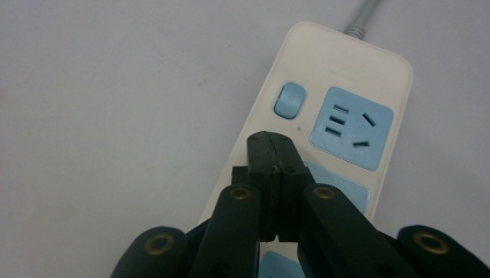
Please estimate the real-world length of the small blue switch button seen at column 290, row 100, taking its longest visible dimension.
1.8 centimeters
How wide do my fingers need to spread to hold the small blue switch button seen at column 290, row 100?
1.2 centimeters
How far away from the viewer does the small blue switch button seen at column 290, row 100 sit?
12.2 centimeters
